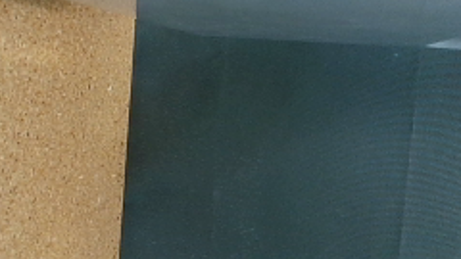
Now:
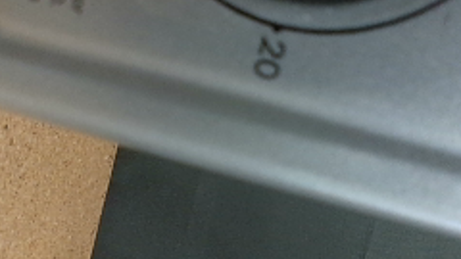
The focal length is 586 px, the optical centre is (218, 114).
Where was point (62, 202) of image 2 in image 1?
[69, 221]
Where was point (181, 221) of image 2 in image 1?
[202, 230]
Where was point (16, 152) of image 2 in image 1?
[0, 163]
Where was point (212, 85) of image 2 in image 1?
out of view
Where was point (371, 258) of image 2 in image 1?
[408, 232]
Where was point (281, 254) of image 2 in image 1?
[312, 246]
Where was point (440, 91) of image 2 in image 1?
out of view
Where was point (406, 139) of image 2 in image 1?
out of view
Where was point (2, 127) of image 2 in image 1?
out of view
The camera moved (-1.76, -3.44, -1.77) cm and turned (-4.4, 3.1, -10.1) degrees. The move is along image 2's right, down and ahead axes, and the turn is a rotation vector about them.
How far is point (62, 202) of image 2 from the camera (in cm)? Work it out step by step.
In image 1: (69, 221)
Lens distortion: small
Corrected for the turn = (69, 221) rotated by (4.4, -3.1, 10.1) degrees = (24, 146)
Disparity in y = 146 - 202 = -56 px
Pixels from centre = 146 - 114 = 32 px
Depth = (focal length * move down - pixels from centre * move ahead) / disparity = (586 * (-3.44) - 32 * (-1.77)) / (-56) = (-2015.84 - (-56.64)) / (-56) = -1959.2 / (-56) = 35.0 cm
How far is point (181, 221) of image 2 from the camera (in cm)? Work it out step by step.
In image 1: (202, 230)
Lens distortion: small
Corrected for the turn = (202, 230) rotated by (4.4, -3.1, 10.1) degrees = (155, 177)
Disparity in y = 177 - 221 = -44 px
Pixels from centre = 177 - 114 = 63 px
Depth = (focal length * move down - pixels from centre * move ahead) / disparity = (586 * (-3.44) - 63 * (-1.77)) / (-44) = (-2015.84 - (-111.51)) / (-44) = -1904.33 / (-44) = 43.3 cm
